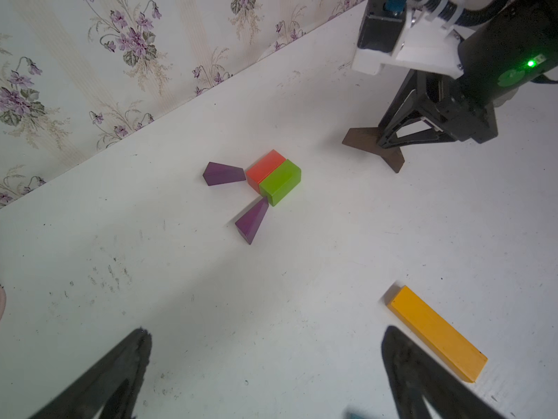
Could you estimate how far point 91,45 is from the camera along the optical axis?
0.360 metres

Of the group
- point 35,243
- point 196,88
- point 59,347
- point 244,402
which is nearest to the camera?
point 244,402

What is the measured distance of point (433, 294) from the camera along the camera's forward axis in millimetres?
289

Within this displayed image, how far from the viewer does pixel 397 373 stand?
8.9cm

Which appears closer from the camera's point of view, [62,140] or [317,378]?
[317,378]

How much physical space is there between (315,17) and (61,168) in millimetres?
675

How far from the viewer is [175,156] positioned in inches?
16.35

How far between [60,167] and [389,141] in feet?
1.868

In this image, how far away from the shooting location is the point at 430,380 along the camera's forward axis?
0.235 ft

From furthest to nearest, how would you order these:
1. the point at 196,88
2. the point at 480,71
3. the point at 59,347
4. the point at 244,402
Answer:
the point at 196,88 > the point at 59,347 > the point at 244,402 > the point at 480,71

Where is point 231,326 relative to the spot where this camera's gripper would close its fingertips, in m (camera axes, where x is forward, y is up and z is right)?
(0.187, -0.083, -0.053)

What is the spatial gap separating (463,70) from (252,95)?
1.189 feet

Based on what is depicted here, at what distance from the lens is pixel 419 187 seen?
0.356 meters

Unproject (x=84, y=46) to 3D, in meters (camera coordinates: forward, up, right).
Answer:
(0.355, 0.245, -0.313)

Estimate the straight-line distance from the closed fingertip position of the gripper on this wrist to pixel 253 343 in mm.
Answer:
203

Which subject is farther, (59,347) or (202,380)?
(59,347)

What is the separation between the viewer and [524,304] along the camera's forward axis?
280 millimetres

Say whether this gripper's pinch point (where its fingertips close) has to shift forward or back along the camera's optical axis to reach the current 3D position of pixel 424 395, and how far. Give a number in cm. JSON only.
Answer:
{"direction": "back", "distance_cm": 2.2}

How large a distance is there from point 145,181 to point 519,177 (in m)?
0.573

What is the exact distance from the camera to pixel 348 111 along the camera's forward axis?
1.439 ft

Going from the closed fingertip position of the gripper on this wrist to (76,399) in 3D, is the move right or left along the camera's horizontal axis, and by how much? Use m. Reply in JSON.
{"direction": "left", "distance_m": 0.049}

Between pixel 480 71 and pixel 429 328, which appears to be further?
pixel 429 328

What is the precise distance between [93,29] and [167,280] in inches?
15.28

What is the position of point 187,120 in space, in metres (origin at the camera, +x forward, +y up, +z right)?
(0.457, 0.166, -0.183)

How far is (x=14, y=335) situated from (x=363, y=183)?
1.690 ft

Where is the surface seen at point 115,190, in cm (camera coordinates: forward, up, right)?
(38.7, 3.1, -28.2)

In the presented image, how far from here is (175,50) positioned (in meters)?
0.444
